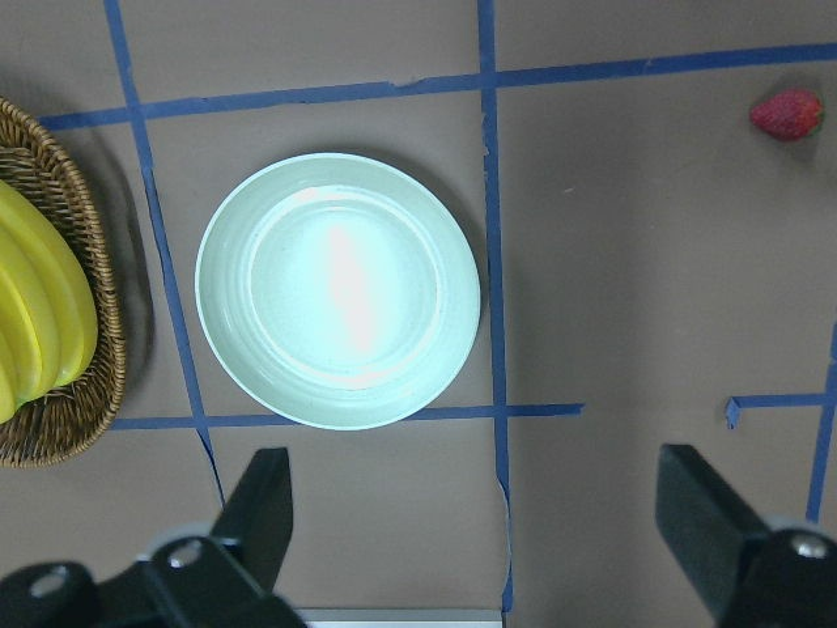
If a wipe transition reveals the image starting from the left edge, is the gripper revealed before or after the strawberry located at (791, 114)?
before

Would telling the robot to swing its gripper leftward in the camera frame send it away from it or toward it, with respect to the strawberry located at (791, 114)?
away from it

